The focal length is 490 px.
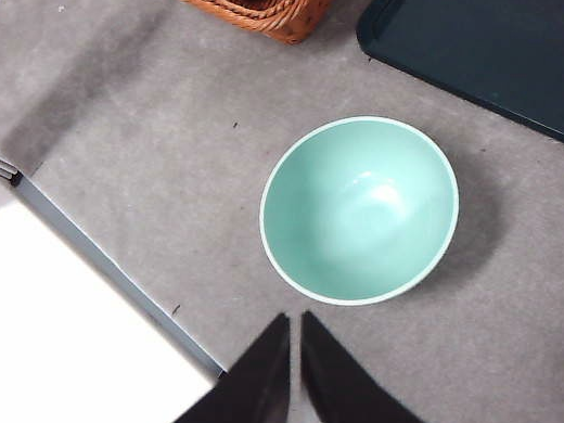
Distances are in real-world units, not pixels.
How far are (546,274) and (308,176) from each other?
15.9 cm

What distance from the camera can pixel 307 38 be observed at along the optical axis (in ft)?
1.370

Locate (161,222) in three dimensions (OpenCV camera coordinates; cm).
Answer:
(-10.0, 0.9, 40.6)

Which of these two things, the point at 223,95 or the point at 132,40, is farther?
the point at 132,40

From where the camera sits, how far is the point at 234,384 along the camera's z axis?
3.42 inches

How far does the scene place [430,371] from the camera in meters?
0.295

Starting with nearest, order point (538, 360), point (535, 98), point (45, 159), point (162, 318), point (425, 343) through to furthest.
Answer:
point (538, 360) → point (425, 343) → point (535, 98) → point (162, 318) → point (45, 159)

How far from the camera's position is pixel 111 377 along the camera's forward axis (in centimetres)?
37.2

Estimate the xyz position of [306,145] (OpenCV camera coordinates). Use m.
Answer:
(0.016, -0.044, 0.325)

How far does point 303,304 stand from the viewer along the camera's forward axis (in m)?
0.339

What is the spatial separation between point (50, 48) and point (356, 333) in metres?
0.454

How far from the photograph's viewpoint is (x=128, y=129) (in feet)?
1.497

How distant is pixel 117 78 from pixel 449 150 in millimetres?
326

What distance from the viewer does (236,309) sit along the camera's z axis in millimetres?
355

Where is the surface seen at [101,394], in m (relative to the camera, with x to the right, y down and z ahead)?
(-0.135, 0.137, 0.371)

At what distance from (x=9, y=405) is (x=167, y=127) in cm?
26.2

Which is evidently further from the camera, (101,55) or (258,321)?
(101,55)

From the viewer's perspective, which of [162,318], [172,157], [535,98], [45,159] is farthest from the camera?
[45,159]

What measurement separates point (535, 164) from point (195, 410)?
30.1cm

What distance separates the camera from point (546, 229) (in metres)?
0.298

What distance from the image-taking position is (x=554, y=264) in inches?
11.41

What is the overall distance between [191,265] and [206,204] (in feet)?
0.166
